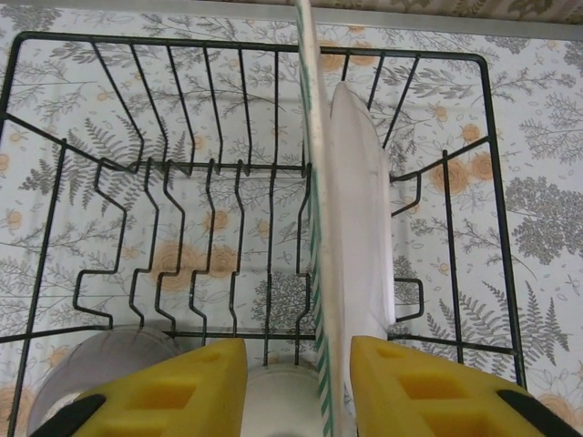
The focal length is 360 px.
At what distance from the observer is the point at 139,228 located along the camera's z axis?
32.8 centimetres

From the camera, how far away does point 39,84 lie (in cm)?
35.3

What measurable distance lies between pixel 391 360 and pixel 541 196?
1.222 feet

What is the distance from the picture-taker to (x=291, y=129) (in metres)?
0.36

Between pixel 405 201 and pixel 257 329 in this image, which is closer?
pixel 257 329

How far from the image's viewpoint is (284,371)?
0.26 m

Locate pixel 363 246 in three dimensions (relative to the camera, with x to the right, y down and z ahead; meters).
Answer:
(0.033, 0.013, 0.171)

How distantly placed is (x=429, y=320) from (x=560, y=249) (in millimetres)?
155

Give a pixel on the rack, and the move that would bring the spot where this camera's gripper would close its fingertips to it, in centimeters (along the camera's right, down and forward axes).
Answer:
[117, 168], offset (-16.9, -8.2, 24.3)

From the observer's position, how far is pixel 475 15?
422 mm

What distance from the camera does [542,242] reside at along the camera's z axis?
0.35 m

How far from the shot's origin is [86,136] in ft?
1.13

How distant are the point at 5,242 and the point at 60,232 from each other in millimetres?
48

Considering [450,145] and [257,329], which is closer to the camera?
[257,329]

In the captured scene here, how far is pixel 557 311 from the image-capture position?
13.21 inches

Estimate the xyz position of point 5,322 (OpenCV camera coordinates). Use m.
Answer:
(-0.248, 0.090, 0.303)

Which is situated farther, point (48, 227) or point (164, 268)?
point (164, 268)

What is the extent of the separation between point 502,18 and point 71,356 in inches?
21.95
